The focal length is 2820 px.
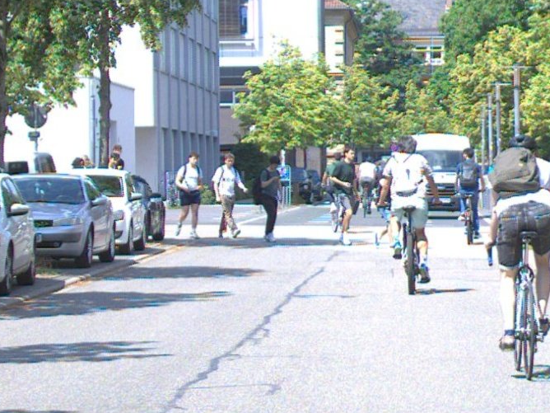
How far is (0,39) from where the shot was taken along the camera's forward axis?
4002cm

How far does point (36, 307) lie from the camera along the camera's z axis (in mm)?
31070

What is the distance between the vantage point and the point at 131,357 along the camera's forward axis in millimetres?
22294

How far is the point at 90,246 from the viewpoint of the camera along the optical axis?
41520mm

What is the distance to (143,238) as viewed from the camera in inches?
1876

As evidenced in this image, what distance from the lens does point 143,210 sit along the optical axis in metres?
47.9

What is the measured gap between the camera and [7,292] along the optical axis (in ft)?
112

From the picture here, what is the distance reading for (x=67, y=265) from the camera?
39513 millimetres
